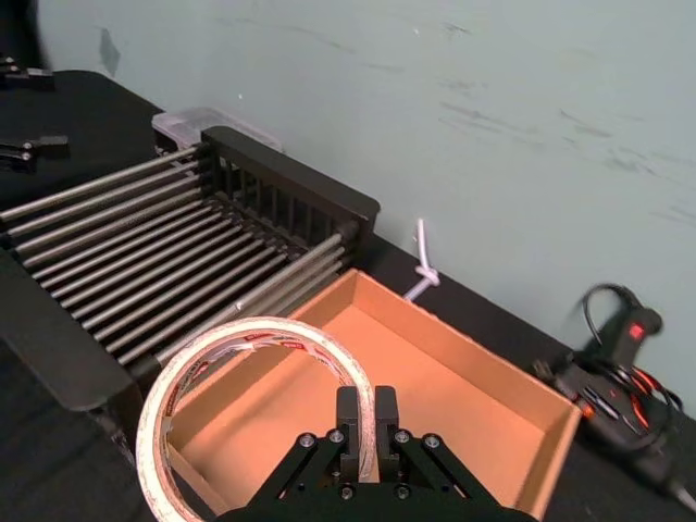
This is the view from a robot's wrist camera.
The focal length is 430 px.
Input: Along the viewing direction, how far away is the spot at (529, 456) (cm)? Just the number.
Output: 30.1
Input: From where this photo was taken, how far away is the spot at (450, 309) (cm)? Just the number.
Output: 40.5
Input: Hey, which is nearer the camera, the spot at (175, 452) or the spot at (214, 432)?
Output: spot at (175, 452)
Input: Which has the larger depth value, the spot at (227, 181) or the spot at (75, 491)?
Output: spot at (227, 181)
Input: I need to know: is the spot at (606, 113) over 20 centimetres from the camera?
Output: yes
